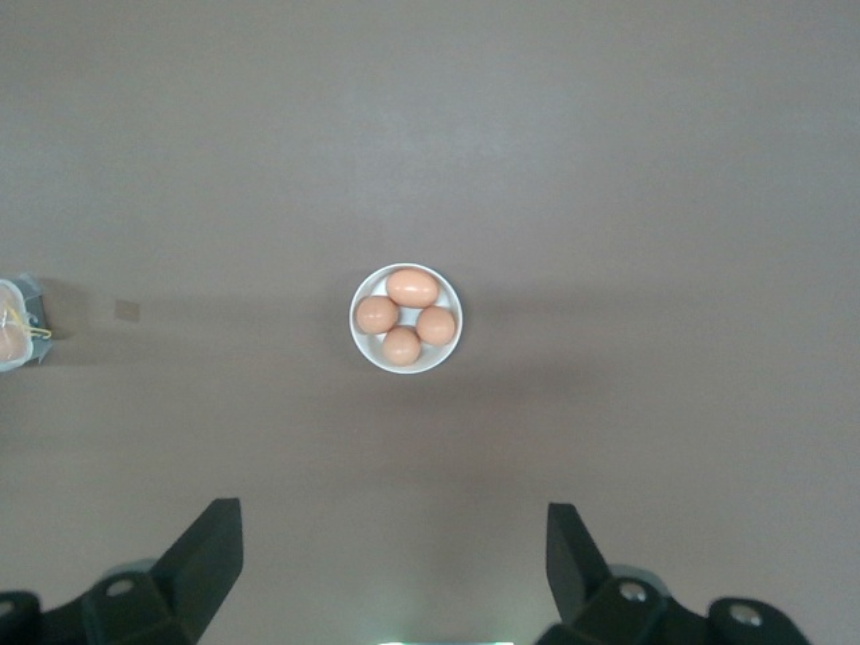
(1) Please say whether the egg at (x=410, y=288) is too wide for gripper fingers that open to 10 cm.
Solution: No.
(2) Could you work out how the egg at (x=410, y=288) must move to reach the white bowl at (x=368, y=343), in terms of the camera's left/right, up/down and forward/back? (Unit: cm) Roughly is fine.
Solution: Left by 5 cm / down by 6 cm / forward by 2 cm.
